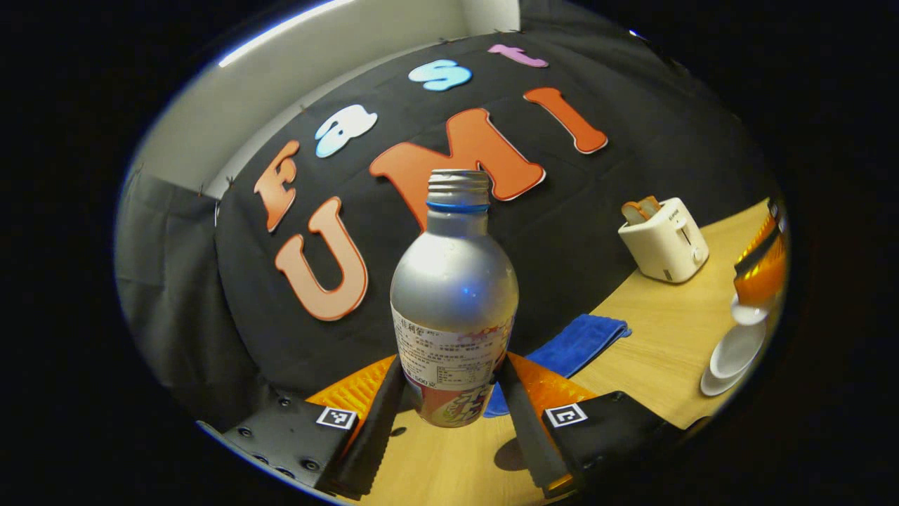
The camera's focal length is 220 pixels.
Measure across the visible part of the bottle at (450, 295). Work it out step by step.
Physical span ≈ 5.2 cm
Opposite edges: (392, 281), (515, 312)
Span in the image = sqrt((515 - 392)^2 + (312 - 281)^2) = 127 px
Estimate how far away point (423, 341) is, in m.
0.085
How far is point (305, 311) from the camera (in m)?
0.489
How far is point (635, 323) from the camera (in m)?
0.284
